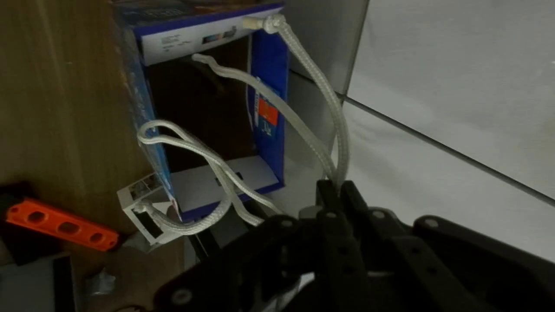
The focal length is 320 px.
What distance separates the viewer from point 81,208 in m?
0.570

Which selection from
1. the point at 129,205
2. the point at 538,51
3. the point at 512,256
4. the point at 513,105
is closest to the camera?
the point at 512,256

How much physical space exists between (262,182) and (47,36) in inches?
14.02

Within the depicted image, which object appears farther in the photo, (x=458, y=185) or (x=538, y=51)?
(x=458, y=185)

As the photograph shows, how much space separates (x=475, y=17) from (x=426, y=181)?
0.180m

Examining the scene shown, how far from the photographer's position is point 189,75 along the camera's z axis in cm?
55.3

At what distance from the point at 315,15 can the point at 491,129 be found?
293 mm

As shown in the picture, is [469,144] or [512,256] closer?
[512,256]

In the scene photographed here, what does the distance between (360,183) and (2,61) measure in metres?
0.513

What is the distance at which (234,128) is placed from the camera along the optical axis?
63.5cm

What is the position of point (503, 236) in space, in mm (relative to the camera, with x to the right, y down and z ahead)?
(225, 79, 320)

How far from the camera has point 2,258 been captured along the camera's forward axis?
0.540m

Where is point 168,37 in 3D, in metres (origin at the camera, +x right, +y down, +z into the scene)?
(-0.107, -0.117, 0.308)

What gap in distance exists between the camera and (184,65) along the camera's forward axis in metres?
0.541

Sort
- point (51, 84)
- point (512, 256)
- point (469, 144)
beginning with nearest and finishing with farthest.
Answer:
1. point (512, 256)
2. point (469, 144)
3. point (51, 84)

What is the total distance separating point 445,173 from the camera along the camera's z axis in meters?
0.357

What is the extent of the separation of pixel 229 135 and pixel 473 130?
0.434 m

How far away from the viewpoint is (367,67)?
42.1 centimetres

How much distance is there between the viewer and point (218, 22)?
322mm

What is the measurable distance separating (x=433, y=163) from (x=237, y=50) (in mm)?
374

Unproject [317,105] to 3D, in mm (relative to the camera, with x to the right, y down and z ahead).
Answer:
(61, -84, 517)

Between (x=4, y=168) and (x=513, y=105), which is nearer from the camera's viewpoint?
(x=513, y=105)

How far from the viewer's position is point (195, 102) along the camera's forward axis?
581 mm
